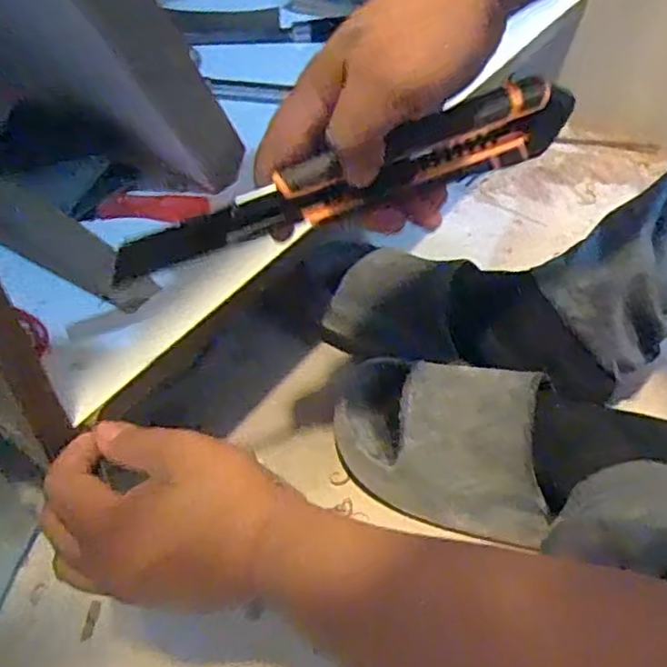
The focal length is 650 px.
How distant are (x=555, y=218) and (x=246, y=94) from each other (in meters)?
0.388

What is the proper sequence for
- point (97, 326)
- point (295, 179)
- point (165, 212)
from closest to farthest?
point (295, 179) < point (97, 326) < point (165, 212)

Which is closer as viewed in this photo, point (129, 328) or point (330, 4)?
point (129, 328)

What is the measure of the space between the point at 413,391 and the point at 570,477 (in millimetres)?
122

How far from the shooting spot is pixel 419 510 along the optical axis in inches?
19.10

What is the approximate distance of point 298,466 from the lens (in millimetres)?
528

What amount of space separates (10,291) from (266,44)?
0.396 meters

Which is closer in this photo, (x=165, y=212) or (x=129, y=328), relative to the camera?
(x=129, y=328)

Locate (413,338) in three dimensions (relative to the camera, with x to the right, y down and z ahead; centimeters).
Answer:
(6.6, 0.4, 54.2)

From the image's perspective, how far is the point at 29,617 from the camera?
450 mm

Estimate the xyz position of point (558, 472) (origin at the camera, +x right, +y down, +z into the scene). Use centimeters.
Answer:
(15.3, 9.5, 44.5)

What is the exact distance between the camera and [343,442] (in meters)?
0.506

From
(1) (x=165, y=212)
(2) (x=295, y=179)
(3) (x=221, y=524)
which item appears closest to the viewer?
(3) (x=221, y=524)

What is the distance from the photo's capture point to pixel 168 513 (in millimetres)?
294

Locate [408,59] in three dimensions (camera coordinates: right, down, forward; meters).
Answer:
(0.031, -0.113, 0.270)

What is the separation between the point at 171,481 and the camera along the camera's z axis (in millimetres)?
305

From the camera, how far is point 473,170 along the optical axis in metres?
0.354

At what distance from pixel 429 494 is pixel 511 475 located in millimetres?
62

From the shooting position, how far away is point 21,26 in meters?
0.438

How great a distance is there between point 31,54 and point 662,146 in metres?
0.724

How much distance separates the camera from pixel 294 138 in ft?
1.030

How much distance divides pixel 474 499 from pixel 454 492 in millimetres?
14

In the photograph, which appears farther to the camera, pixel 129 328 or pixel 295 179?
pixel 129 328
